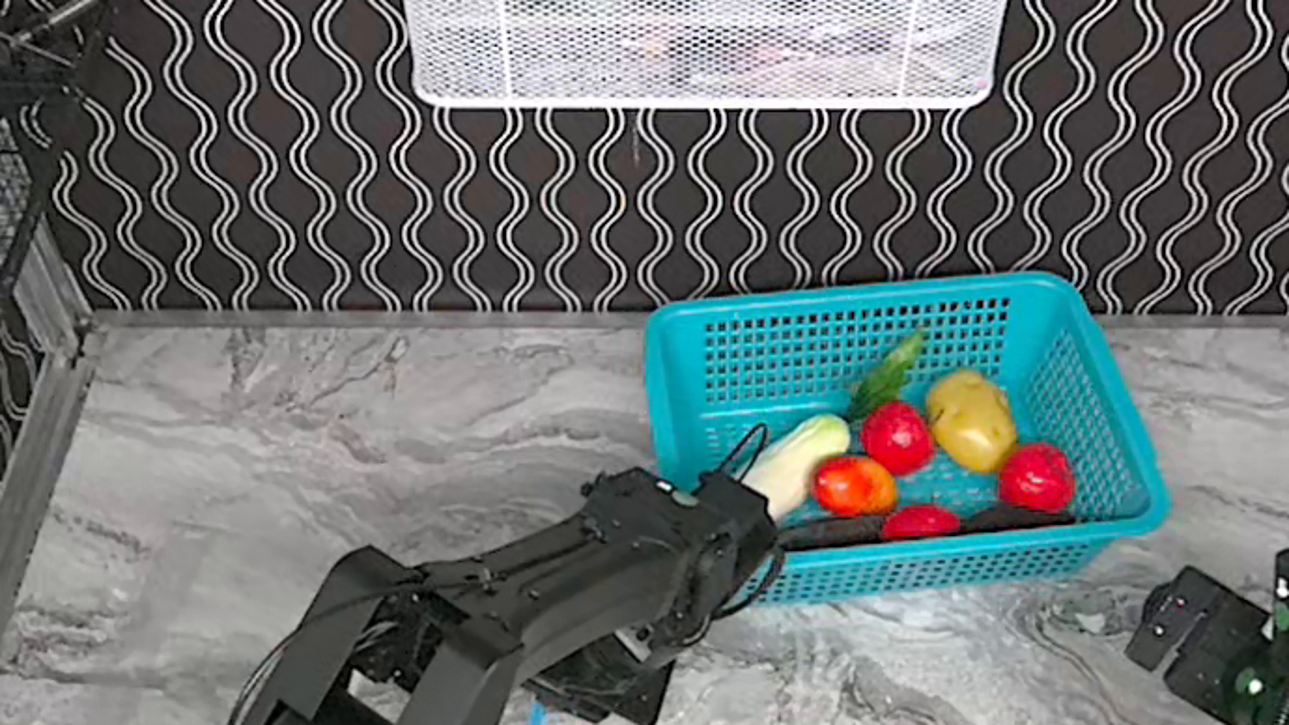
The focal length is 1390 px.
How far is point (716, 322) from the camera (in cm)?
110.4
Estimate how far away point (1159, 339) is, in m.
1.226
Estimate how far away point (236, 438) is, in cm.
115.0
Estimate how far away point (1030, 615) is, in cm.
104.9
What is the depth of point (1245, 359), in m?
1.205
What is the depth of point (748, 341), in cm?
111.6
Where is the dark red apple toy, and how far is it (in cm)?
(899, 440), 108.3 cm
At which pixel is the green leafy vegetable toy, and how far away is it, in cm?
(882, 385), 111.6 cm
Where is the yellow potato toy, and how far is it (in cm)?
(968, 419), 110.3 cm
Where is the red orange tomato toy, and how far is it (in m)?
(847, 484), 1.049 m
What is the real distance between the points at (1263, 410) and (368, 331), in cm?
77.0
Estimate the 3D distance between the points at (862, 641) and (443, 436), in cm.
38.2
